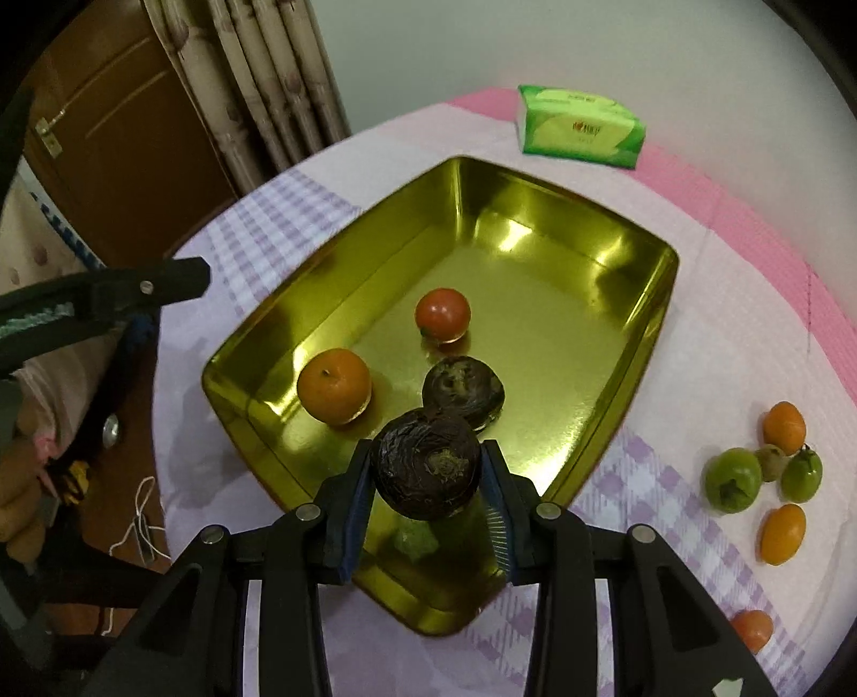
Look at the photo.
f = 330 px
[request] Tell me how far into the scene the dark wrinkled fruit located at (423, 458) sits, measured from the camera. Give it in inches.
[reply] 4 in
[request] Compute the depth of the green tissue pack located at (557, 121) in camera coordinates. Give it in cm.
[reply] 24 cm
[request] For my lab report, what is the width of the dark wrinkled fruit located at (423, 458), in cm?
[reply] 4 cm
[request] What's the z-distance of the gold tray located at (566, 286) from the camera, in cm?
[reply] 20 cm
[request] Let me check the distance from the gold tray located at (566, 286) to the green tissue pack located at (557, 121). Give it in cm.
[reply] 19 cm
